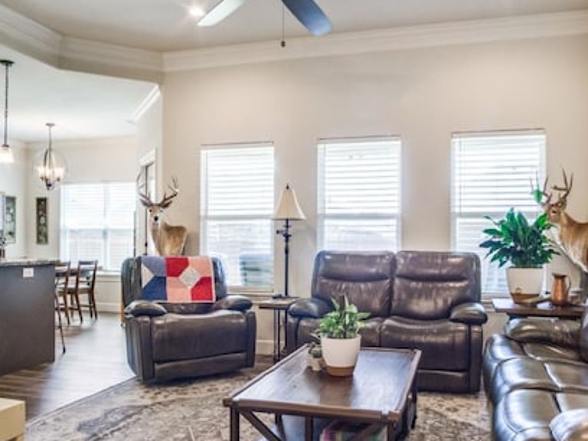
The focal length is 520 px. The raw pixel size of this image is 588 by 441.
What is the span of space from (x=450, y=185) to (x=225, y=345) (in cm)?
252

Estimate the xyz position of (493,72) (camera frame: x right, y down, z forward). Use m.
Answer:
(1.84, -1.36, 4.71)

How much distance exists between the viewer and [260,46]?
5.39 meters

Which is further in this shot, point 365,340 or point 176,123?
point 176,123

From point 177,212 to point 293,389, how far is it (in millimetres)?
3761

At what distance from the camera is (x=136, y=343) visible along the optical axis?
13.4 feet

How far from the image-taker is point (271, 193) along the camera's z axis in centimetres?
542

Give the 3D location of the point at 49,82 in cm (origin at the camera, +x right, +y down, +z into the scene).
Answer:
(-265, -149, 593)

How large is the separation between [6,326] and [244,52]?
3404 millimetres

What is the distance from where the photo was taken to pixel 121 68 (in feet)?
18.7

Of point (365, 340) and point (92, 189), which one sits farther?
point (92, 189)

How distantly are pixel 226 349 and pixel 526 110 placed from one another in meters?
3.40

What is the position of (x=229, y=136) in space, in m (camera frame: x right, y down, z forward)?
(-0.66, -0.88, 5.57)

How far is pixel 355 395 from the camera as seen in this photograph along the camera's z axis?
2267 millimetres

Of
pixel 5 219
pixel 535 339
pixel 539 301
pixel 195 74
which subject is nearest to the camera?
pixel 535 339

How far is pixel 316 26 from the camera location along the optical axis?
3674mm

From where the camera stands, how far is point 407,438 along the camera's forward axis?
110 inches

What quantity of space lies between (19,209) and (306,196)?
634cm

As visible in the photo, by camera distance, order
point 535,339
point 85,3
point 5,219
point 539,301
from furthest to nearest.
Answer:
point 5,219 → point 85,3 → point 539,301 → point 535,339

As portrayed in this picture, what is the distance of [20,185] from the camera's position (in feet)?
30.8

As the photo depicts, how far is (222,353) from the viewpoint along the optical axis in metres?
4.27

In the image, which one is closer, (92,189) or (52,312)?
(52,312)

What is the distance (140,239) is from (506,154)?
205 inches
